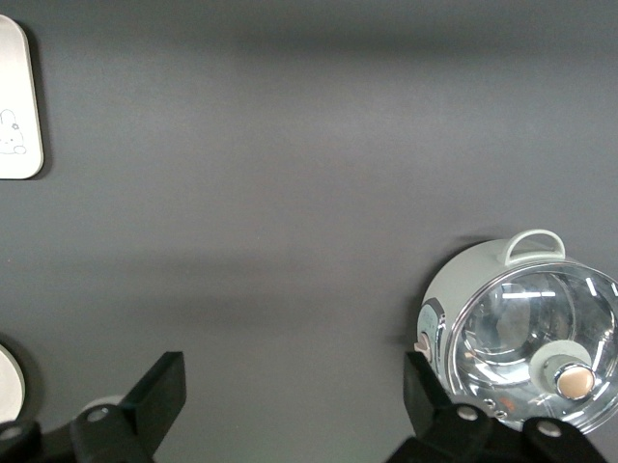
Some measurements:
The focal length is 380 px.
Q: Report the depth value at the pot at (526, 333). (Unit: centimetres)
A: Estimated at 55.0 centimetres.
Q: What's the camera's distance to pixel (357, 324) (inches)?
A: Roughly 23.3 inches from the viewpoint.
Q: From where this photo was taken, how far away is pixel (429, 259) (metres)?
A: Around 0.569 metres.
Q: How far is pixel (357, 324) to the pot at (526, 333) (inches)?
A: They're about 9.8 inches apart.
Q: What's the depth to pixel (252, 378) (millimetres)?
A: 612 millimetres or so.
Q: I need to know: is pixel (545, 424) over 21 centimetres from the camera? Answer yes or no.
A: No
